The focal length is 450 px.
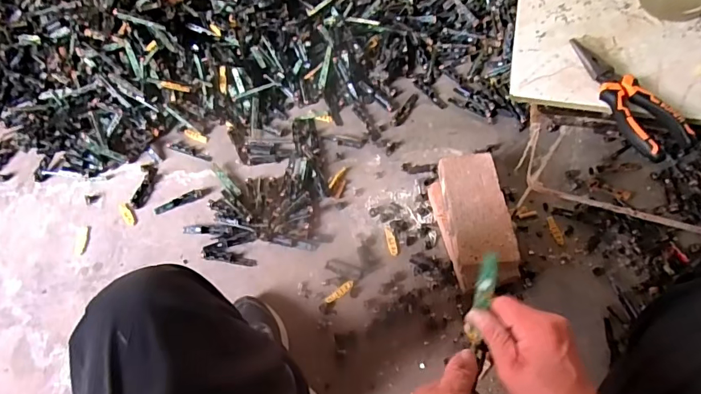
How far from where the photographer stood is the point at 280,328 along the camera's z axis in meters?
0.79

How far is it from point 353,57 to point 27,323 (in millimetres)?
820

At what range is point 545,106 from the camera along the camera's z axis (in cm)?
47.3

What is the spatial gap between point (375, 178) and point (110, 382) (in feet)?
2.17

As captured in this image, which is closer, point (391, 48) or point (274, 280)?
point (274, 280)

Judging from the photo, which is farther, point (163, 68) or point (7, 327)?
point (163, 68)

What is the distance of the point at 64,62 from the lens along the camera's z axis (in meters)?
0.95

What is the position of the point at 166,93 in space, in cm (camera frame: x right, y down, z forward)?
(-39.6, -22.3, 97.2)

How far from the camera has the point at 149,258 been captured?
0.87 m

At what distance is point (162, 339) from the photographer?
335mm

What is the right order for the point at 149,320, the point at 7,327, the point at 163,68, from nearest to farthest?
1. the point at 149,320
2. the point at 7,327
3. the point at 163,68

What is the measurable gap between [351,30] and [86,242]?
27.87 inches

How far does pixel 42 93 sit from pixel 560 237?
110.7 cm

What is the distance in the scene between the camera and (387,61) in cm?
98.9

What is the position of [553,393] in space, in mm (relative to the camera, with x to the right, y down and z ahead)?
(153, 148, 339)

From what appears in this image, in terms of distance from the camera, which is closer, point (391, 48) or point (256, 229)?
point (256, 229)

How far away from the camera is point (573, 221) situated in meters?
0.85

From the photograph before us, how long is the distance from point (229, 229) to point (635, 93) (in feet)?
2.26

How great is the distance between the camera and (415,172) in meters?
0.92

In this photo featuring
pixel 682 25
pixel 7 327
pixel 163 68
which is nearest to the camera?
pixel 682 25

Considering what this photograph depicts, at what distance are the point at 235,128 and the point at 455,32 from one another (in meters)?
0.55

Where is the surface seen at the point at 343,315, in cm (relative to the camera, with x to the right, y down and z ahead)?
(-1.3, 21.1, 80.2)

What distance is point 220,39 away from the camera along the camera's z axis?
1.00 metres
